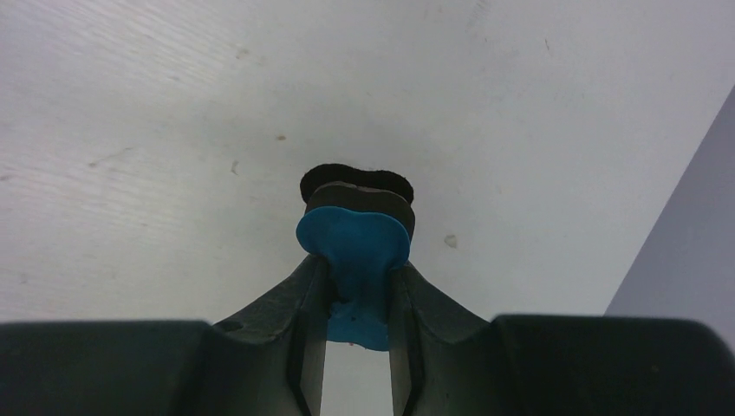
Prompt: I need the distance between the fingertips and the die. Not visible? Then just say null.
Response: null

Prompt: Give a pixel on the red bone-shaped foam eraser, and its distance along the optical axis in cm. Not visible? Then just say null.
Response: null

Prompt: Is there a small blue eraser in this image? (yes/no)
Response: yes

